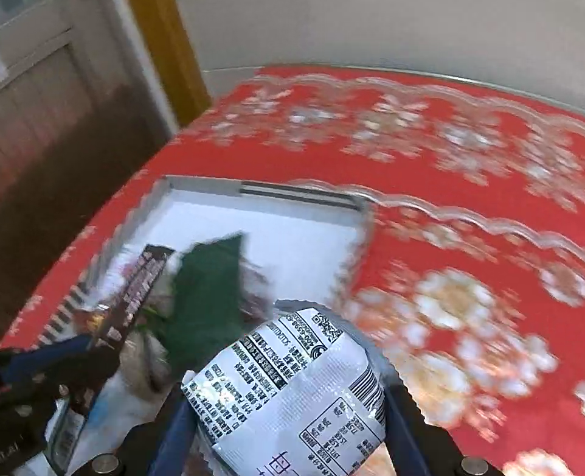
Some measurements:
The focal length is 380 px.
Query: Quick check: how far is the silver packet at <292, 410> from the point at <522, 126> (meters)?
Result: 0.482
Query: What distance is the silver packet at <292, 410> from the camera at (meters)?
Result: 0.095
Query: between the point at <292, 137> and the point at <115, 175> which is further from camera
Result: point at <115, 175>
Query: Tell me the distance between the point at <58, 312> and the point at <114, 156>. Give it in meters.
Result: 0.457
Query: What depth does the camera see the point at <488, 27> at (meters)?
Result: 0.447
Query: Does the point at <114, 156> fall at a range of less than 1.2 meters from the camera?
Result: Yes.
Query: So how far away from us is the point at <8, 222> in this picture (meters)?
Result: 0.475
